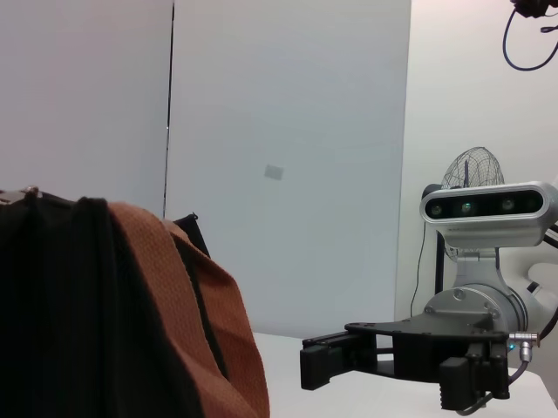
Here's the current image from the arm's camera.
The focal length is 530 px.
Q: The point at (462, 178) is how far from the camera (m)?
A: 2.39 meters
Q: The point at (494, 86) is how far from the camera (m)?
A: 2.34 meters
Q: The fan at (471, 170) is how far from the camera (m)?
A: 2.38 meters
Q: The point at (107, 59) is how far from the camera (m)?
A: 0.76 meters
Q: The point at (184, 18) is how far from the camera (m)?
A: 0.90 meters
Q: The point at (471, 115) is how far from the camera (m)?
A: 2.38 meters
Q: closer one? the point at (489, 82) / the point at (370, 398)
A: the point at (370, 398)
